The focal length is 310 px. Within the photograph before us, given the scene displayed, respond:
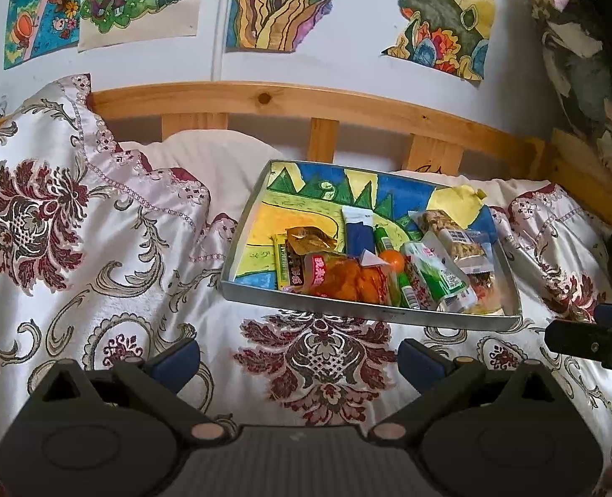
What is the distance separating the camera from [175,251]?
324 mm

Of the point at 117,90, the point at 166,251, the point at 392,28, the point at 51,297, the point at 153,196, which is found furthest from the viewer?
the point at 392,28

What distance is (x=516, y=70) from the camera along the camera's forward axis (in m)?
0.507

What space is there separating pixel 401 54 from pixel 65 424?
2.180 ft

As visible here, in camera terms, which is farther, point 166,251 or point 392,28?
point 392,28

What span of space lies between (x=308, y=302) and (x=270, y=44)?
1.507 ft

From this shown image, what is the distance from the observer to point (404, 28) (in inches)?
18.55

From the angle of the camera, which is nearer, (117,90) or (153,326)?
(153,326)

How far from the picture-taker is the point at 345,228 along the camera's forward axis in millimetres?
427

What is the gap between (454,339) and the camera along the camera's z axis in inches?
12.23

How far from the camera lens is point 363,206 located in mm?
465

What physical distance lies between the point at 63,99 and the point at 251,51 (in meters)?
0.333

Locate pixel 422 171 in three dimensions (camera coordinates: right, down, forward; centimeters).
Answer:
(22.7, -15.3, 56.8)

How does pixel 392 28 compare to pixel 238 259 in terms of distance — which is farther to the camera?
pixel 392 28

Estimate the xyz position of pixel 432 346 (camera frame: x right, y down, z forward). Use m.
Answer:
(0.136, 0.102, 0.301)

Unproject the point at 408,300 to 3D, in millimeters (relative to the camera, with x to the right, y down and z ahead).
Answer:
(115, 57, 330)

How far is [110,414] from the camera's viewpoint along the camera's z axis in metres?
0.054

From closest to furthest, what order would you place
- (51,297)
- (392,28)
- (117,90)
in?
(51,297) → (117,90) → (392,28)

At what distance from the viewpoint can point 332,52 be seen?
1.625 ft

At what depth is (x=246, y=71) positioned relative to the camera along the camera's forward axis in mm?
499

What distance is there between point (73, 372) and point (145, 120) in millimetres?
529

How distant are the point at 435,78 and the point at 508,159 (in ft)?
0.782

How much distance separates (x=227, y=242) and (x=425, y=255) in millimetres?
249
